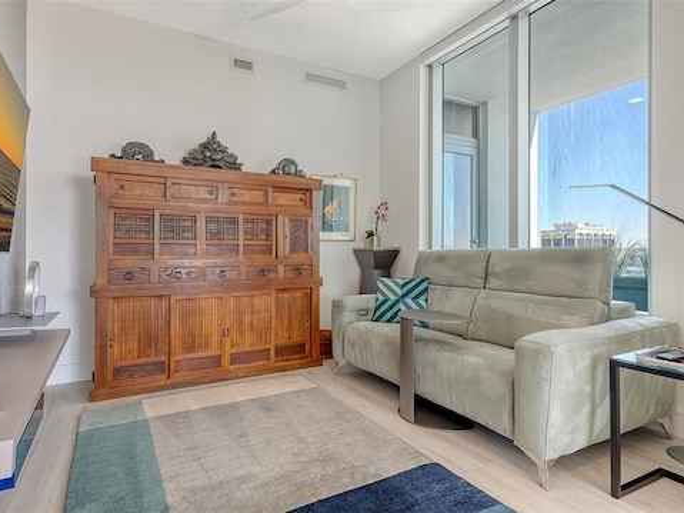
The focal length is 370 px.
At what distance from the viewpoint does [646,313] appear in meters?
2.68

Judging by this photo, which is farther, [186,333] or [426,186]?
[426,186]

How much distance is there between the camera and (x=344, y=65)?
13.8 feet

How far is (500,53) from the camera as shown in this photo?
3758 millimetres

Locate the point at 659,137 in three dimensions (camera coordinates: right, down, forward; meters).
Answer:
(1.91, -0.72, 2.53)

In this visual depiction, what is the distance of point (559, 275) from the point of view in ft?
8.63

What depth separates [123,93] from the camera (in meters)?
3.10

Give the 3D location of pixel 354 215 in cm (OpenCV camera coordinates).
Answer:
(12, -49, 447)

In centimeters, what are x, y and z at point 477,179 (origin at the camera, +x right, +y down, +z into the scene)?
(141, -82, 417)

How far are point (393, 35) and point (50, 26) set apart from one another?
3025 millimetres

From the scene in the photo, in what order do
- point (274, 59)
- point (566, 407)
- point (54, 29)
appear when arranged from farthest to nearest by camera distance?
point (274, 59) → point (54, 29) → point (566, 407)

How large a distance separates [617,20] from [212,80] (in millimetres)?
3336

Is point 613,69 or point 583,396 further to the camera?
point 613,69

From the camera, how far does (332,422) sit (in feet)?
7.76

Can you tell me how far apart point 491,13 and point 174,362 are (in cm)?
396

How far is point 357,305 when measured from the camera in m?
3.38

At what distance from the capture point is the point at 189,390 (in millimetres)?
2777

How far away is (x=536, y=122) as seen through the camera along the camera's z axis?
3447 millimetres

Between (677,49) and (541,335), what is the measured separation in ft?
6.38

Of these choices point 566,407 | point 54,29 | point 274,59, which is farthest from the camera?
point 274,59

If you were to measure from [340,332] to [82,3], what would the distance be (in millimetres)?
3577

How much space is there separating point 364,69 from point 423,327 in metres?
3.05
